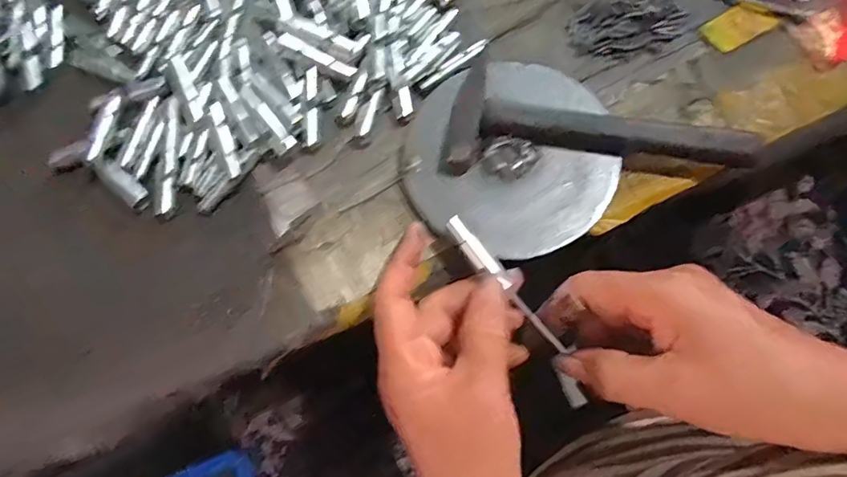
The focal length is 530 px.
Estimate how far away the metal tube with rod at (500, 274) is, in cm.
29.2
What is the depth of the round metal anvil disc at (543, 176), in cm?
32.2
